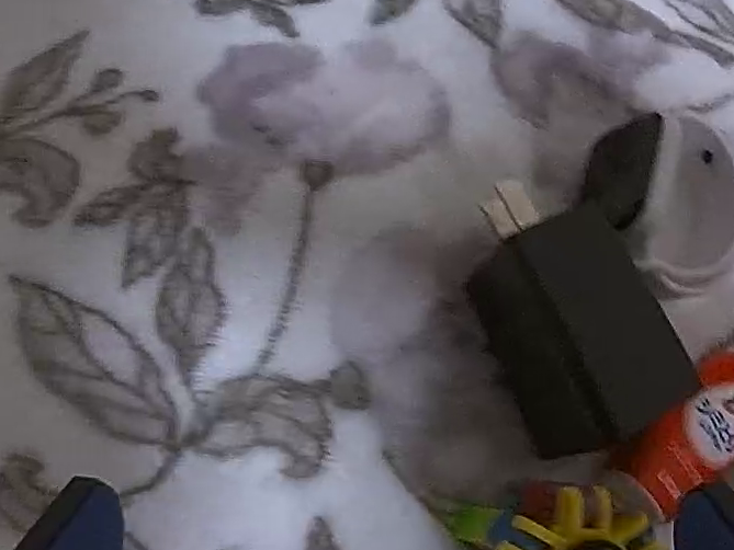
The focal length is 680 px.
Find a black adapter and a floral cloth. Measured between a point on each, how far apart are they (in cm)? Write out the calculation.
Black adapter: pixel (593, 363), depth ≈ 13.4 cm
Floral cloth: pixel (38, 76), depth ≈ 16.9 cm
Gap in the image plane ≈ 16.3 cm
Depth gap = 16.9 − 13.4 = 3.5 cm
Total distance = √(gap in the image plane² + depth gap²) = √(16.3² + 3.5²) = 16.7 cm
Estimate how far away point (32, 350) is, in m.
0.152
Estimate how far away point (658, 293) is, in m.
0.163
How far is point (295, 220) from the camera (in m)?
0.172
